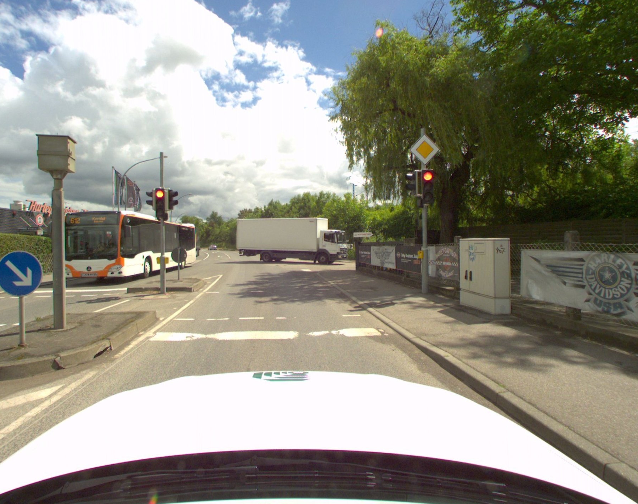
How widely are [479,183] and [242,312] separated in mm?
18236

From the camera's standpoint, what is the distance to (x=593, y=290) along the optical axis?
5.15m

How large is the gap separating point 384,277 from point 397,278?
1.27 meters

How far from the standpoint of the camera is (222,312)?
7343mm

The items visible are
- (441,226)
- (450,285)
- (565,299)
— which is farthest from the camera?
(441,226)

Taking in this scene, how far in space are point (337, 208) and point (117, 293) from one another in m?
27.6

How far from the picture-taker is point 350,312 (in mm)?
7476

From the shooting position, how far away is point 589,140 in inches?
745

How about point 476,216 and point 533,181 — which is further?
point 476,216

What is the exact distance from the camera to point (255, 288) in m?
11.3

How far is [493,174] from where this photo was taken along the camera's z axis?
1759 cm

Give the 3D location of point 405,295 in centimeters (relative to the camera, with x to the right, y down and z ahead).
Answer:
(209, 107, 900)

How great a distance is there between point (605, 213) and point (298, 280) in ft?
42.0

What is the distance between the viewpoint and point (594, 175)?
18772 mm

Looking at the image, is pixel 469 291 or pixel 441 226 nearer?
pixel 469 291

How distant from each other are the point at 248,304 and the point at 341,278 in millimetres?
6024

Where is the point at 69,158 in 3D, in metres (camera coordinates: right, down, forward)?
(-4.03, -1.49, 5.03)

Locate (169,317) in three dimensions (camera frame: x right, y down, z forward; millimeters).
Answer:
(-3129, 1338, 6845)

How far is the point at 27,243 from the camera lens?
14468 mm

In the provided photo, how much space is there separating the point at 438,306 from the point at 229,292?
6101mm

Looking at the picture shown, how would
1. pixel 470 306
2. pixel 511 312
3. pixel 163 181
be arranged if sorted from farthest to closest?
pixel 163 181, pixel 470 306, pixel 511 312

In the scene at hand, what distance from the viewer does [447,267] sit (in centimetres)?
894
